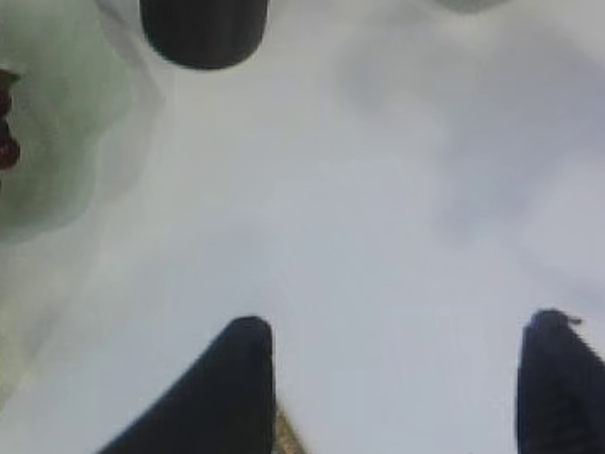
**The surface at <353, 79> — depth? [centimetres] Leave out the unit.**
55.6

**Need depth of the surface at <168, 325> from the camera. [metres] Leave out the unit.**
0.473

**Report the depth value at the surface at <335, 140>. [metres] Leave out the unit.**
0.535

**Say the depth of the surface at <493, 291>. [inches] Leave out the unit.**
20.0

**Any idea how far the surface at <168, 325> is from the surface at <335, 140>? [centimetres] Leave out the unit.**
15.7

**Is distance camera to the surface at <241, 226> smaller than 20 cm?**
No

